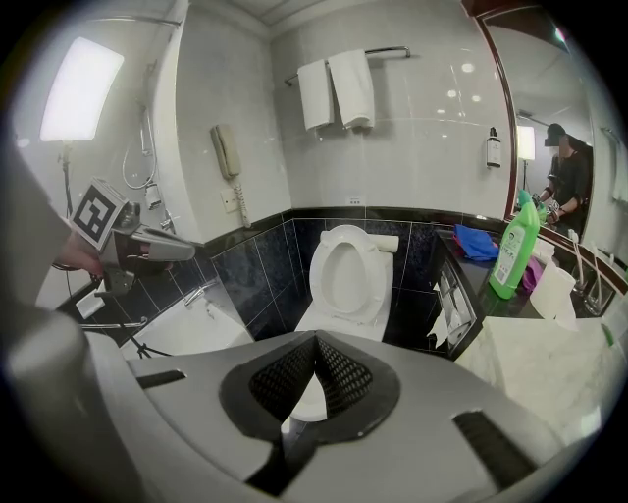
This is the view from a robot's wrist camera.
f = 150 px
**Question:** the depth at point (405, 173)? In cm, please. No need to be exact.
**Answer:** Somewhere near 56 cm.

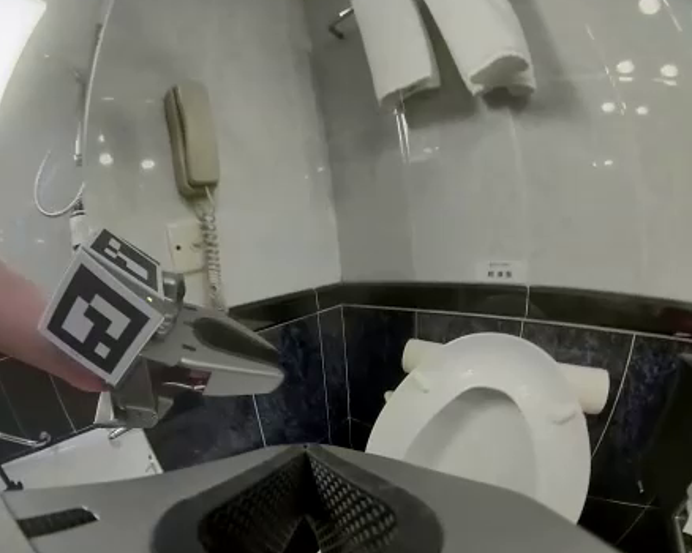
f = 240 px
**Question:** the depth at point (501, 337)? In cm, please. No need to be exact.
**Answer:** Somewhere near 29 cm.

